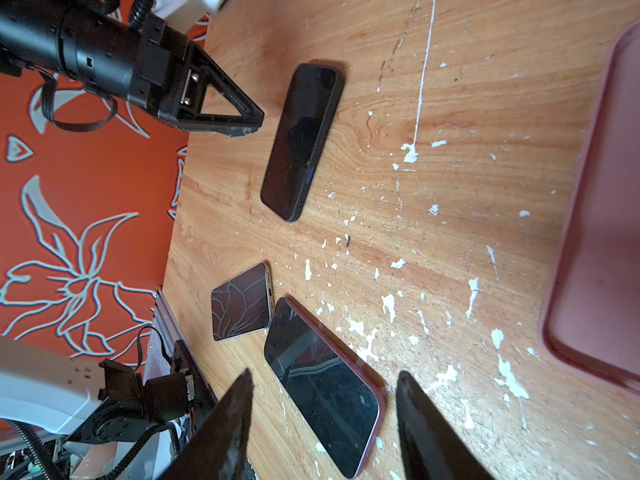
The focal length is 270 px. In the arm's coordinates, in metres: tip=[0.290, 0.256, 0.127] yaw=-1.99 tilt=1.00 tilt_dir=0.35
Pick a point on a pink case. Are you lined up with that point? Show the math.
Pink case: at (630, 305)
Spot straight below the gripper: (450, 340)
Error right in the picture ≈ 0.078 m
Error up in the picture ≈ 0.024 m
Picture right, in the arm's axes = (cos(yaw), sin(yaw)) = (cos(-1.99), sin(-1.99)) = (-0.407, -0.913)
Picture up, in the arm's axes = (-sin(yaw), cos(yaw)) = (0.913, -0.407)
Move = error right * picture right + error up * picture up = 0.078 * (-0.407, -0.913) + 0.024 * (0.913, -0.407) = (-0.010, -0.081) m
Goal = tip + move = (0.290, 0.256) + (-0.010, -0.081) = (0.280, 0.175) m
Distance to move = sqrt((-0.010)^2 + (-0.081)^2) = 0.082 m
Lined up (within 0.02 m)? 0.082 >= 0.02, so no
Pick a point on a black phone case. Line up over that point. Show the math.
Black phone case: at (331, 107)
Spot straight below the gripper: (450, 340)
Error right in the picture ≈ -0.093 m
Error up in the picture ≈ 0.193 m
Picture right, in the arm's axes = (cos(yaw), sin(yaw)) = (cos(-1.99), sin(-1.99)) = (-0.407, -0.913)
Picture up, in the arm's axes = (-sin(yaw), cos(yaw)) = (0.913, -0.407)
Move = error right * picture right + error up * picture up = -0.093 * (-0.407, -0.913) + 0.193 * (0.913, -0.407) = (0.214, 0.006) m
Goal = tip + move = (0.290, 0.256) + (0.214, 0.006) = (0.504, 0.262) m
Distance to move = sqrt(0.214^2 + 0.006^2) = 0.214 m
Already lined up (within 0.02 m)? 0.214 >= 0.02, so no
